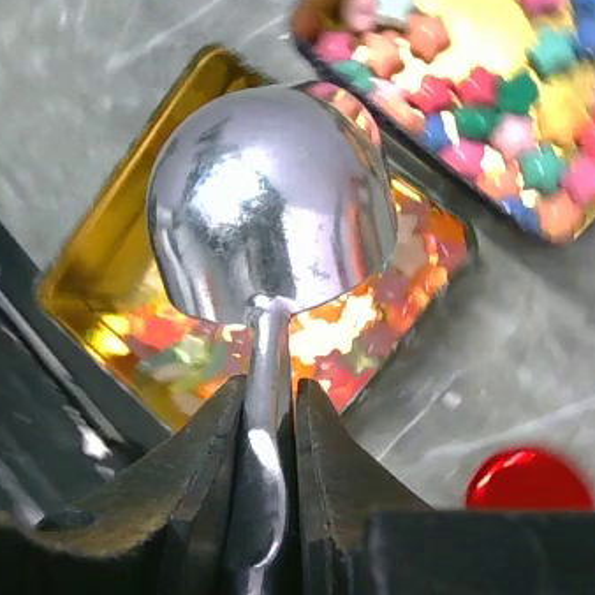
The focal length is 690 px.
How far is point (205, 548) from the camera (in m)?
0.083
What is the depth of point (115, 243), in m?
0.397
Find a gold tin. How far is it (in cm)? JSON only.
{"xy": [101, 291], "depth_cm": 40.8}
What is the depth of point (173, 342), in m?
0.389
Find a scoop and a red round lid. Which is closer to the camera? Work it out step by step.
Scoop: at (270, 199), depth ≈ 14.0 cm
Red round lid: at (516, 479), depth ≈ 34.8 cm
Depths: 14.0 < 34.8
Closer: scoop
